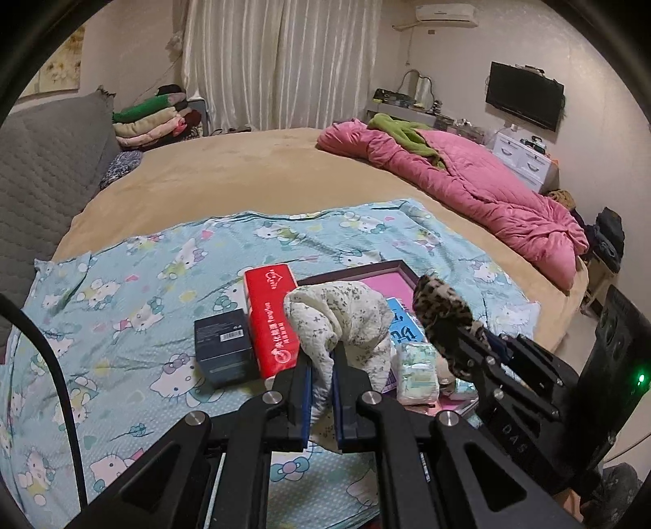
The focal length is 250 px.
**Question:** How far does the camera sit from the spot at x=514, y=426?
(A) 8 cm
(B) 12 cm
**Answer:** A

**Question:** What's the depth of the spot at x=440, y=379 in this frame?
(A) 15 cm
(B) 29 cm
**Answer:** B

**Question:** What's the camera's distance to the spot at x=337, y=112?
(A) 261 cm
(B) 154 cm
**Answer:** A

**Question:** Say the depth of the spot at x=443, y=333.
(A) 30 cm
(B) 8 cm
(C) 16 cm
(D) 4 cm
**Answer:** C

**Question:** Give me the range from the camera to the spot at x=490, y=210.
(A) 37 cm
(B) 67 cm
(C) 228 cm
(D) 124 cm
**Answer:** B

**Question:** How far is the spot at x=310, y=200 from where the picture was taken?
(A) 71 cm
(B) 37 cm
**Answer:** A

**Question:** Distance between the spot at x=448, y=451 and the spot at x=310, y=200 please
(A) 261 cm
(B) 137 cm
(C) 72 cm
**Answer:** C

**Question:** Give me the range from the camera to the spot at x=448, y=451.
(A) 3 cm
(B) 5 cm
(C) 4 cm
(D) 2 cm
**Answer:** B

